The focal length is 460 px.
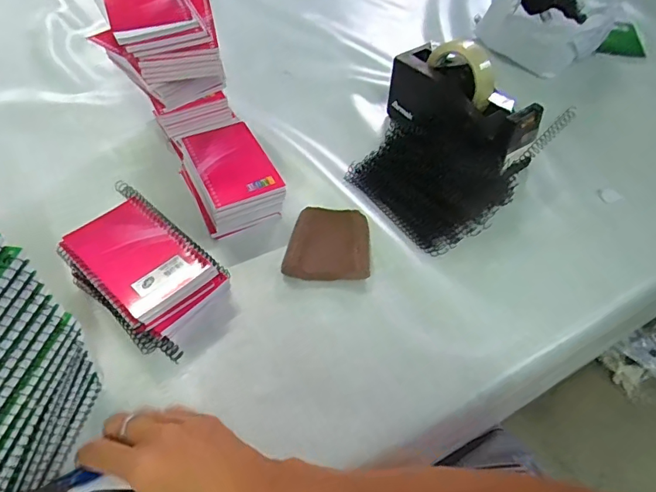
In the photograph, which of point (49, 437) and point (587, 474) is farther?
point (587, 474)

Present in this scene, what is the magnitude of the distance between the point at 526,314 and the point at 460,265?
0.082m

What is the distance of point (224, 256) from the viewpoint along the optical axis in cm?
50.7

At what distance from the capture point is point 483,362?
17.10 inches

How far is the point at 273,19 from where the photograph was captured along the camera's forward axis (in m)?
0.864

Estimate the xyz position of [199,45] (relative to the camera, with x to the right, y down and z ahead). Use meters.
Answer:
(-0.131, -0.205, 0.475)

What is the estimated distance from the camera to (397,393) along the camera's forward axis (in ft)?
1.353

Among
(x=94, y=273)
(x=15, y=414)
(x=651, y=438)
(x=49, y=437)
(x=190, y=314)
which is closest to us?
(x=15, y=414)

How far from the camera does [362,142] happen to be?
61.5cm

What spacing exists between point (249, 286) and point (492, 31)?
1.978 feet

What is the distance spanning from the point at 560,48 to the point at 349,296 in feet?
1.861

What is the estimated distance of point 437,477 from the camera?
315 mm

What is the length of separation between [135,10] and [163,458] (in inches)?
17.23

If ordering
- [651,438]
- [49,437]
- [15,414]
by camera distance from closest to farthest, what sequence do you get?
[15,414], [49,437], [651,438]

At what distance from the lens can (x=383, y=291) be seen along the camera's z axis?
0.477 m

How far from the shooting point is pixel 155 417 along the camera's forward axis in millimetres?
308

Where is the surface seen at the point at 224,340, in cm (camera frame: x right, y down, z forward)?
(-9.9, 9.1, 44.6)

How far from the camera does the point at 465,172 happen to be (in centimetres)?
54.9

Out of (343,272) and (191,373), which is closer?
(191,373)

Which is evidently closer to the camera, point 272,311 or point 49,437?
point 49,437

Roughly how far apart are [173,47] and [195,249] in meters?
0.208

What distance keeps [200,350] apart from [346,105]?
432 millimetres

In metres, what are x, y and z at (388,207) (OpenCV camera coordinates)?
(0.072, -0.046, 0.549)
